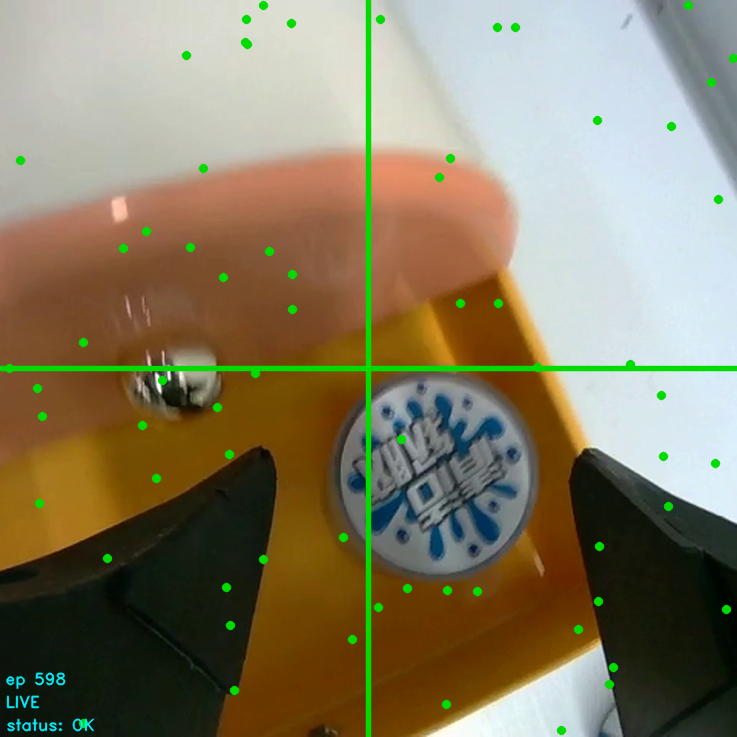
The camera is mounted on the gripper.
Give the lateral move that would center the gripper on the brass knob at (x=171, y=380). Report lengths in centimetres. Compared with the fingertips, the brass knob at (x=171, y=380) sits off to the side by 5.3 centimeters to the left.
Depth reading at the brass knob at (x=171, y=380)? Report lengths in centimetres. The scene depth at the brass knob at (x=171, y=380) is 12.8 centimeters.
